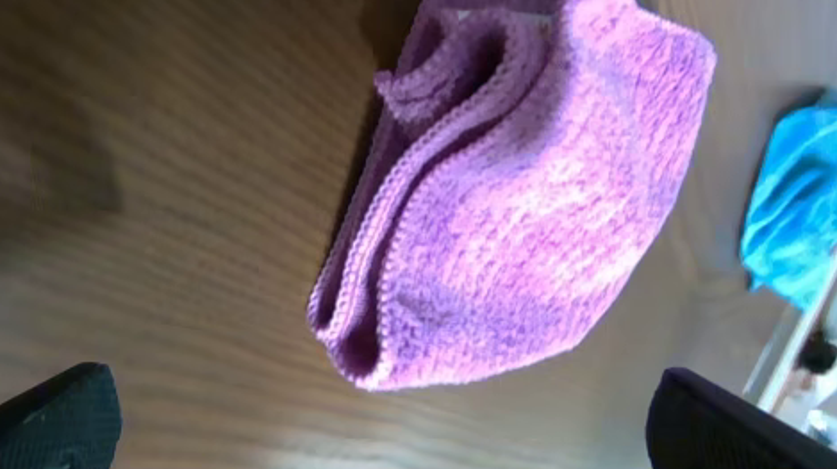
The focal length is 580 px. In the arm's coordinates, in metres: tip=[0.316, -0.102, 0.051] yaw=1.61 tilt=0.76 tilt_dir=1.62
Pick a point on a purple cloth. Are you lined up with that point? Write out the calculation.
Purple cloth: pixel (545, 84)
Going straight down, the gripper lands at: (188, 246)
Offset right in the image ≈ 0.062 m
Offset up in the image ≈ 0.038 m
Image right, in the arm's axes = (cos(yaw), sin(yaw)) = (cos(1.61), sin(1.61)) = (-0.039, 0.999)
Image up, in the arm's axes = (-sin(yaw), cos(yaw)) = (-0.999, -0.039)
Move = offset right * image right + offset up * image up = 0.062 * (-0.039, 0.999) + 0.038 * (-0.999, -0.039) = (-0.040, 0.060) m
New position = tip + move = (0.316, -0.102) + (-0.040, 0.060) = (0.276, -0.042) m
Length of the move = sqrt((-0.040)^2 + 0.060^2) = 0.072 m
Lined up (within 0.02 m)? 0.072 >= 0.02, so no
